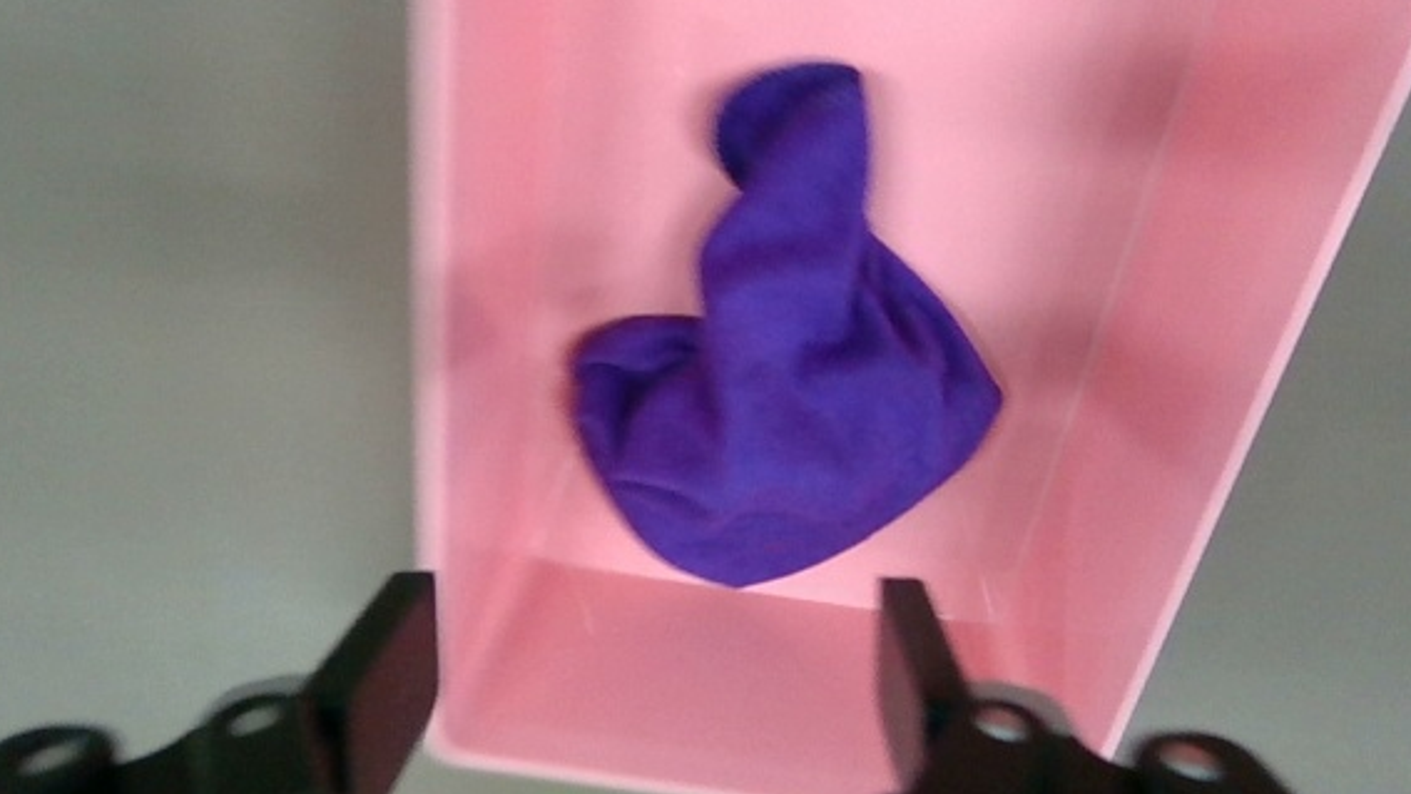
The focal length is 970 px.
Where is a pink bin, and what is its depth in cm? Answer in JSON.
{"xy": [1136, 98], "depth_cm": 33.8}
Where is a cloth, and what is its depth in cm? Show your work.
Position in the image: (760, 434)
Opposite edges: (575, 415), (906, 266)
Size in the image = √((906 - 575)² + (415 - 266)²) = 363 px
True size ≈ 14.4 cm
Distance = focal length × true size / size in the image = 970 × 14.4 / 363 = 38.5 cm
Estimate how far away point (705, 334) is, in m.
0.36
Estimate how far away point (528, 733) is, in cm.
36.8
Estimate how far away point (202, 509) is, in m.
0.44
